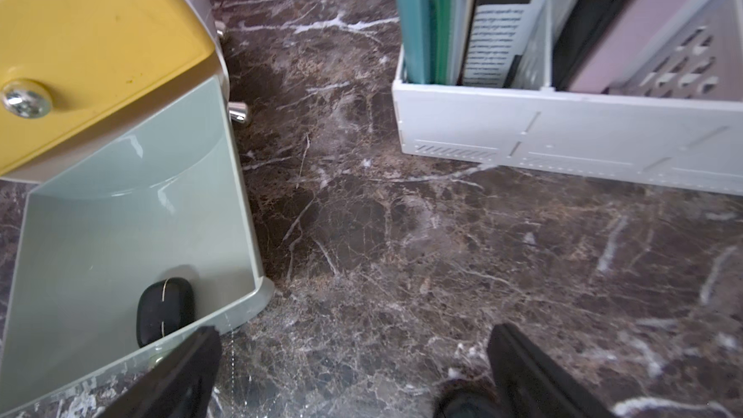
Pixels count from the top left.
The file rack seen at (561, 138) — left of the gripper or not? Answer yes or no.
No.
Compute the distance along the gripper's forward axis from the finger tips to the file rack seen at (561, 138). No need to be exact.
11 centimetres.
